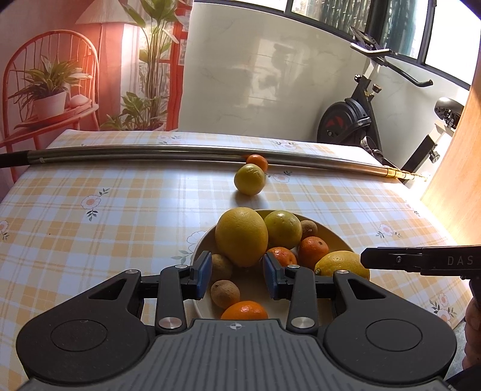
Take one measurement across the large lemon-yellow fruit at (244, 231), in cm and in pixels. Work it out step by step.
Physical size ≈ 5.3 cm
Endpoints: (225, 255), (259, 215)
Size in pixels = √((259 - 225)² + (255 - 215)²) = 52 px
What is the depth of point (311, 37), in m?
1.131
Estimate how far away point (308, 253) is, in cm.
23.8
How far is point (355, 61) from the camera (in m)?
1.232
